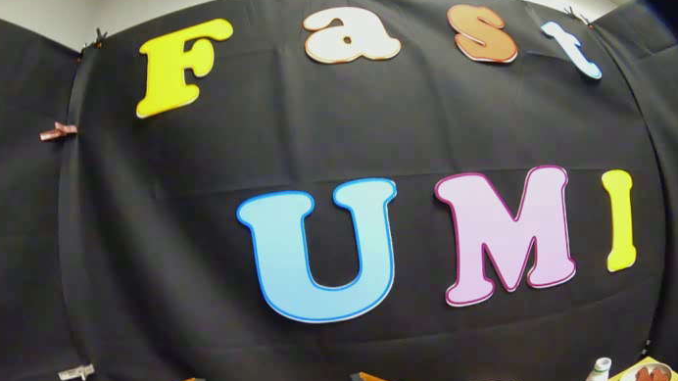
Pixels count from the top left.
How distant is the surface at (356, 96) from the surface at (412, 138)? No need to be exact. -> Somewhere around 17 cm.
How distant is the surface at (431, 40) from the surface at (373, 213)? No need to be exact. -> Somewhere around 56 cm.
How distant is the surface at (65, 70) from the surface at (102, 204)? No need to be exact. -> Somewhere around 58 cm.
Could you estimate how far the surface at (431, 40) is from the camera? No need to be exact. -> I'd say 74 cm.
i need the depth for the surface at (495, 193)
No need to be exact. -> The depth is 64 cm.
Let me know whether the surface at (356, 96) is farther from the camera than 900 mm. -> no
